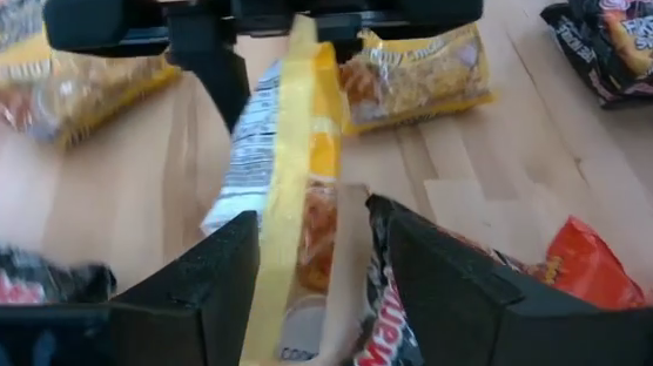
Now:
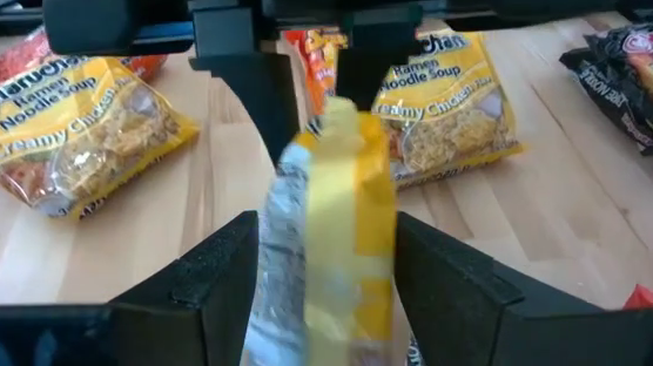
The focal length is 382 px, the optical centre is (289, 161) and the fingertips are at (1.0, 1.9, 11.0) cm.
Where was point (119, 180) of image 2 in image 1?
[104, 111]
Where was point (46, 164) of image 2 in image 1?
[32, 92]
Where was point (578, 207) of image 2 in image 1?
[537, 154]
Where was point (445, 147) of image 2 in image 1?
[419, 92]
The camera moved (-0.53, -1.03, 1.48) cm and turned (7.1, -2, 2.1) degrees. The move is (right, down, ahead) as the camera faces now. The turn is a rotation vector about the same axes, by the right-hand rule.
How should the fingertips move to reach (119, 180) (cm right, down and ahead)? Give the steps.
In image 1: (104, 111)
Lens distortion: small
Without the rotation = (104, 111) rotated by (-7.1, 2, -2.1) degrees = (121, 165)
Shift in y = 165 − 180 = -15 px
Pixels from centre = 165 − 161 = 4 px
Depth = (focal length × move down − pixels from centre × move ahead) / shift = (382 × (-1.03) − 4 × 1.48) / (-15) = (-393.46 − 5.92) / (-15) = -399.38 / (-15) = 26.6 cm
Right of the camera ≈ -12.0 cm
Down from the camera ≈ 1.3 cm
Offset = (right, down, depth) − fingertips = (-12.0, 1.3, 26.6) − (1.0, 1.9, 11.0) = (-13.0, -0.6, 15.6) cm
Between the fingers? no
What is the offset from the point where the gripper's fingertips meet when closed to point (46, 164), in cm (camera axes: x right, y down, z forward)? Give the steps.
In image 1: (32, 92)
Lens distortion: small, but the point shifts too little to triangulate reliably
Depth ≈ 24.3 cm
Right of the camera ≈ -15.7 cm
Down from the camera ≈ 0.2 cm
Offset = (right, down, depth) − fingertips = (-15.7, 0.2, 24.3) − (1.0, 1.9, 11.0) = (-16.7, -1.7, 13.3) cm
Between the fingers? no
